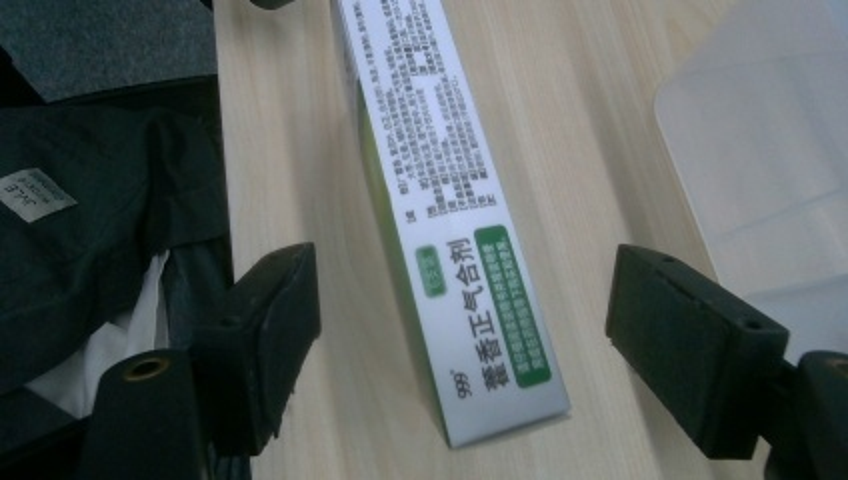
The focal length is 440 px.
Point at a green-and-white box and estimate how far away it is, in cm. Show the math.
Pixel: (425, 149)
Edges: (395, 224), (500, 192)
Apparent size = sqrt((500 - 395)^2 + (224 - 192)^2) = 110 px
Real size ≈ 2.5 cm
Distance from the camera = focal length * real size / apparent size = 440 * 2.5 / 110 = 10.0 cm
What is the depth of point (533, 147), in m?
0.21
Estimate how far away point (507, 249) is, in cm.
9.6
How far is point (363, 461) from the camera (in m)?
0.17
